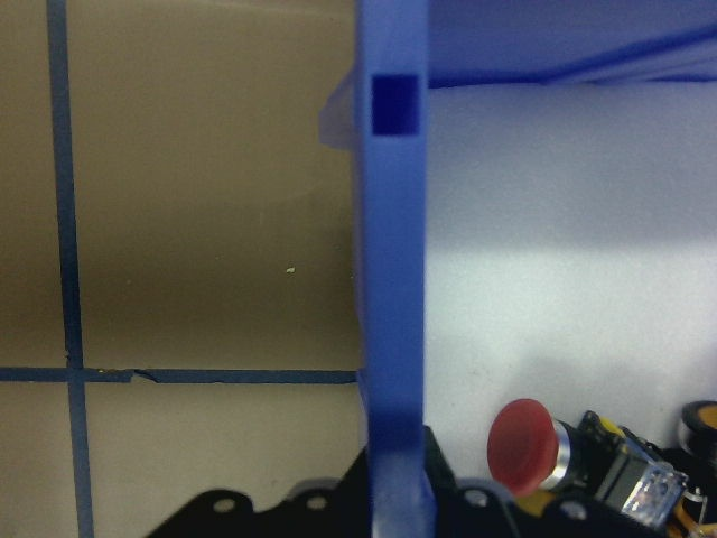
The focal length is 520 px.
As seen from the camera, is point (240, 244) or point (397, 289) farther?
point (240, 244)

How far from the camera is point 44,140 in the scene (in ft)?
0.987

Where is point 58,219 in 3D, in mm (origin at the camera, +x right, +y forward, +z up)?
(-184, 312, 30)

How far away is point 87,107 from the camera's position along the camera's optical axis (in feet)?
0.984

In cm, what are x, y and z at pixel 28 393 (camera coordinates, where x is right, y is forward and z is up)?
(-21.7, 33.5, -8.2)

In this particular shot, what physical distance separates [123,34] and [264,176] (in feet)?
0.363

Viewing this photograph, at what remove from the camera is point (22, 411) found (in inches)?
13.28

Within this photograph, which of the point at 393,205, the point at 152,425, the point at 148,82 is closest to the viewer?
the point at 393,205

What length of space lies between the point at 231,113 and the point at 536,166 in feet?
0.601

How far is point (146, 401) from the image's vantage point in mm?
347

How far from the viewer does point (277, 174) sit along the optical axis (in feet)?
1.064

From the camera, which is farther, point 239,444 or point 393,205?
point 239,444

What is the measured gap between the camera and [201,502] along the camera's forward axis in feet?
0.360

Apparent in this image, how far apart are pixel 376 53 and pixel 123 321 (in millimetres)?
296

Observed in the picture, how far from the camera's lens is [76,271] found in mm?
321

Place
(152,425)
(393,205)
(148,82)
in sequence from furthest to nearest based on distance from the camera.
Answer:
(152,425)
(148,82)
(393,205)

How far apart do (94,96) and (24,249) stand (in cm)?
10.2

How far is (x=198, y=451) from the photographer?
36.1 cm

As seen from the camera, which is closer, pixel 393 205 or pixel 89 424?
pixel 393 205

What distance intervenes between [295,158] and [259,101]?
0.040 m

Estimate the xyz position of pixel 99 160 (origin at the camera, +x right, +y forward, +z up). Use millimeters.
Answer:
(-157, 308, 64)

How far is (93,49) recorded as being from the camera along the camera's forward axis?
294mm
